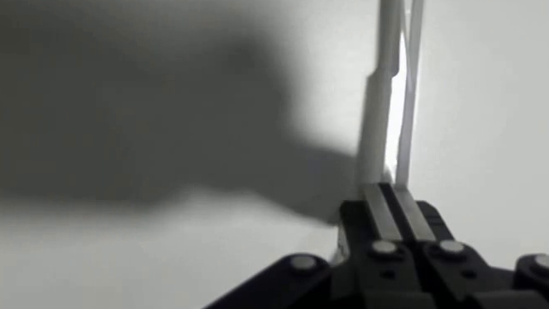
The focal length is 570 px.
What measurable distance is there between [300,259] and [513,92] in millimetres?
102

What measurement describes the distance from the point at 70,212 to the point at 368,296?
0.264 feet

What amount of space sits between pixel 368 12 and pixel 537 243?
0.429 ft

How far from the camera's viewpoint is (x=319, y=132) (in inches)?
6.31

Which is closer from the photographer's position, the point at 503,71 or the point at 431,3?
the point at 431,3

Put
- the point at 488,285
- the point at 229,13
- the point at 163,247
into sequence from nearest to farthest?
the point at 488,285 → the point at 229,13 → the point at 163,247

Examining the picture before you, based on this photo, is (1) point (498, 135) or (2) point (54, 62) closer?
(2) point (54, 62)

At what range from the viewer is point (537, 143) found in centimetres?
19.7

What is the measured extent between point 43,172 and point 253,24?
0.062 metres

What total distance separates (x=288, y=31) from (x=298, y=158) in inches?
1.47

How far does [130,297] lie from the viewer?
162mm

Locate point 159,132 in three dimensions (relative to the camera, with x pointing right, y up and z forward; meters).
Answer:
(-0.029, 0.006, 0.142)

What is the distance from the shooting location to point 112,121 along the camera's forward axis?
0.136 metres

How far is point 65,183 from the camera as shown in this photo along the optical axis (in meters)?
0.139

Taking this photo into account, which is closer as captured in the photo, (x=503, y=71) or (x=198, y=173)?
(x=198, y=173)

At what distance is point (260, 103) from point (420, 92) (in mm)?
50

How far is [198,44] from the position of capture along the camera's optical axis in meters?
0.135

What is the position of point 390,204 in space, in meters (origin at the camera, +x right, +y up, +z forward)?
(0.032, -0.014, 0.154)

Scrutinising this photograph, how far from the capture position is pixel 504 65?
0.575ft

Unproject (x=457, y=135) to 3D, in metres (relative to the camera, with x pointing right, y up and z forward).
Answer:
(0.058, 0.006, 0.181)

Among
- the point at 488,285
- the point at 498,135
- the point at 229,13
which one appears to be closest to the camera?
the point at 488,285

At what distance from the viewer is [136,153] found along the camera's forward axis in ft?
0.467

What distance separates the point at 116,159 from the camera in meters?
0.141
